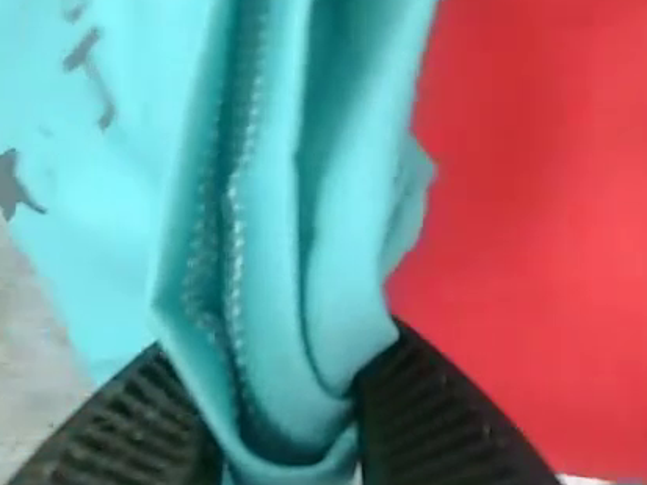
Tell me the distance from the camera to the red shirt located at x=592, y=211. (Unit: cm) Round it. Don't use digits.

Nineteen centimetres

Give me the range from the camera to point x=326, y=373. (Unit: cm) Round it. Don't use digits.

Eleven centimetres

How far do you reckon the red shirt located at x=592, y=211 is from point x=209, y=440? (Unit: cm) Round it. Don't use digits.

Thirteen centimetres

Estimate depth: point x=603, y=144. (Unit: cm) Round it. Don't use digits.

Nineteen centimetres

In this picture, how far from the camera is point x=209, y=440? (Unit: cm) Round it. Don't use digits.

Ten centimetres

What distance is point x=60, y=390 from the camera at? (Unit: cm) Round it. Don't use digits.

Twenty-four centimetres

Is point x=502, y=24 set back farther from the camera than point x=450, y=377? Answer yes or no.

Yes

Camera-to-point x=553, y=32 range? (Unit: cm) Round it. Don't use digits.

Eighteen centimetres

